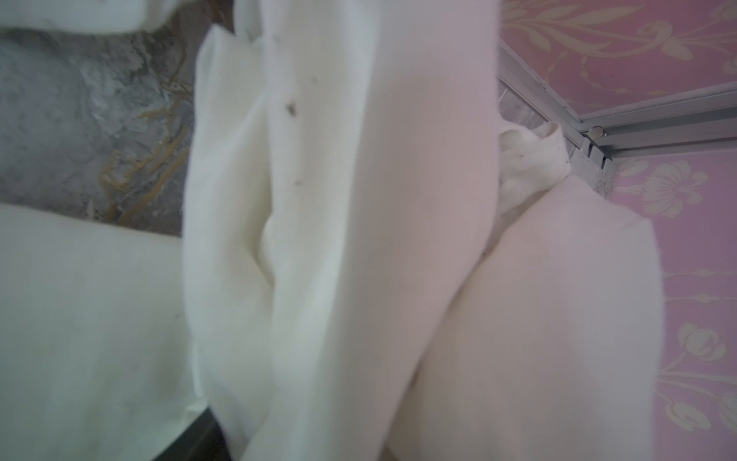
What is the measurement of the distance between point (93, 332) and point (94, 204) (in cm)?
4.5

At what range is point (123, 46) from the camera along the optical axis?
8.7cm

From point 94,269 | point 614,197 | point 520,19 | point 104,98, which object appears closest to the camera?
point 94,269

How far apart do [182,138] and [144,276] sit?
0.051 metres

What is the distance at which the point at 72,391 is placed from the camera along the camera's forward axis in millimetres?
66

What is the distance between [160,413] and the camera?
0.263ft

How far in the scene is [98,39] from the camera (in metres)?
0.084

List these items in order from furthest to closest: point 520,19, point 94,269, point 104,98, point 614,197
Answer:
point 614,197, point 520,19, point 104,98, point 94,269

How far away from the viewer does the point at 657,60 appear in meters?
0.196

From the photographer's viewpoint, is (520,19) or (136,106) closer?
(136,106)

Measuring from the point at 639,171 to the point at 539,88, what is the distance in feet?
0.421

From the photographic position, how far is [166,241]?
0.073 metres

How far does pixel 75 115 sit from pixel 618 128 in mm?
392

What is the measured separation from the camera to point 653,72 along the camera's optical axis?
0.206m

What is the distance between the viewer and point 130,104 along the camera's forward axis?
0.089 metres

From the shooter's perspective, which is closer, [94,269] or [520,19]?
[94,269]

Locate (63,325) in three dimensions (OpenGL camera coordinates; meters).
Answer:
(-0.074, -0.023, -0.063)

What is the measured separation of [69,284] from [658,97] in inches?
15.31

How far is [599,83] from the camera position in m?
0.233

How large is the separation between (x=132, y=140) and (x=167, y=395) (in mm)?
81

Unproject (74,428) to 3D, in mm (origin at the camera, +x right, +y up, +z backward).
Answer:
(-76, -49, -67)

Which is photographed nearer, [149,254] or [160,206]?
[149,254]

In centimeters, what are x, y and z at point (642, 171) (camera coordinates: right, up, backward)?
(27.4, 5.0, -25.5)
